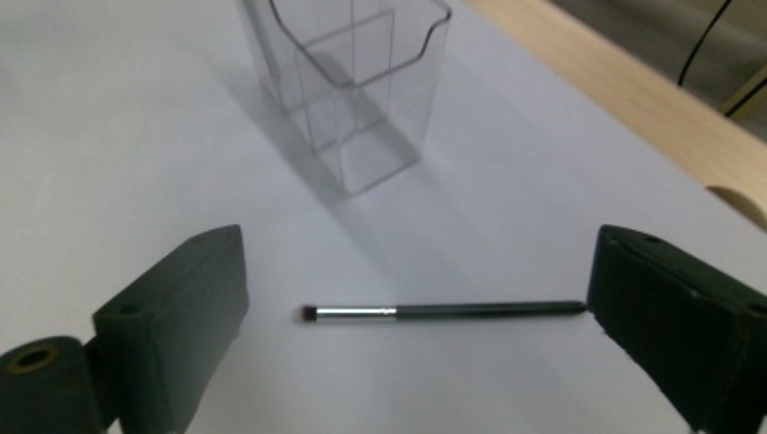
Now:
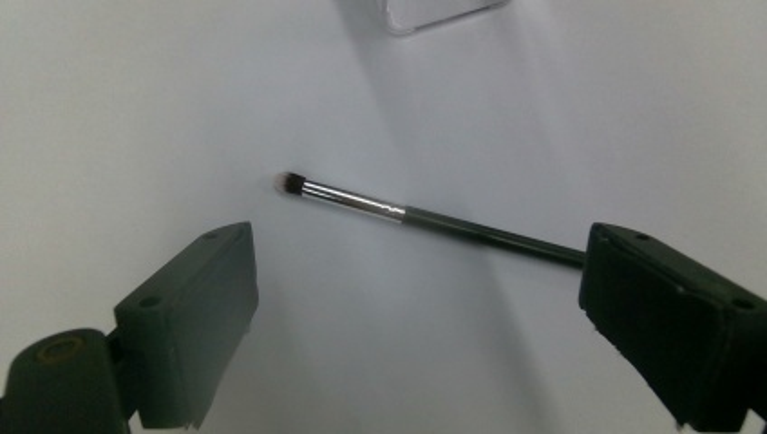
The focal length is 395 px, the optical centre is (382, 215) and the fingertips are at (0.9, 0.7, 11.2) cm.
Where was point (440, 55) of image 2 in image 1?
[387, 201]
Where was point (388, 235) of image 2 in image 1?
[387, 333]
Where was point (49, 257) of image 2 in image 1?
out of view
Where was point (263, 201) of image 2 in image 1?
[286, 334]
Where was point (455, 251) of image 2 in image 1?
[444, 330]
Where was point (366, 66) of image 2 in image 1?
[338, 219]
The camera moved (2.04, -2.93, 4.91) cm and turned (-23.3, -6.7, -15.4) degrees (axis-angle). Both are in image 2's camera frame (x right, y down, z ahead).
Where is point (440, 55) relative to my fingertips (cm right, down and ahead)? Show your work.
In image 1: (387, 201)
Lens distortion: small
With the camera's turn undone = (387, 201) rotated by (23.3, 6.7, 15.4) degrees = (464, 38)
Shift in x = 464 − 440 = 24 px
Pixels from centre = 464 − 382 = 82 px
Depth = (focal length × move right − pixels from centre × move ahead) / shift = (395 × 2.04 − 82 × 4.91) / 24 = (805.8 − 402.62) / 24 = 403.18 / 24 = 16.8 cm
Right of the camera = (x − centre x) × depth / focal length = (440 − 382) × 16.8 / 395 = 2.5 cm
Down from the camera = (y − centre y) × depth / focal length = (55 − 215) × 16.8 / 395 = -6.8 cm
Offset = (right, down, depth) − fingertips = (2.5, -6.8, 16.8) − (0.9, 0.7, 11.2) = (1.6, -7.5, 5.6) cm
Would closing now pinch that exact spot? no
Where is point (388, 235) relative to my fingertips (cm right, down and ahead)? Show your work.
In image 1: (387, 333)
Lens distortion: small
With the camera's turn undone = (387, 333) rotated by (23.3, 6.7, 15.4) degrees = (423, 174)
Shift in y = 174 − 235 = -61 px
Pixels from centre = 174 − 215 = -41 px
Depth = (focal length × move down − pixels from centre × move ahead) / shift = (395 × (-2.93) − (-41) × 4.91) / (-61) = (-1157.35 − (-201.31)) / (-61) = -956.04 / (-61) = 15.7 cm
Right of the camera = (x − centre x) × depth / focal length = (388 − 382) × 15.7 / 395 = 0.2 cm
Down from the camera = (y − centre y) × depth / focal length = (235 − 215) × 15.7 / 395 = 0.8 cm
Offset = (right, down, depth) − fingertips = (0.2, 0.8, 15.7) − (0.9, 0.7, 11.2) = (-0.7, 0.1, 4.5) cm
Would closing now pinch that exact spot? no
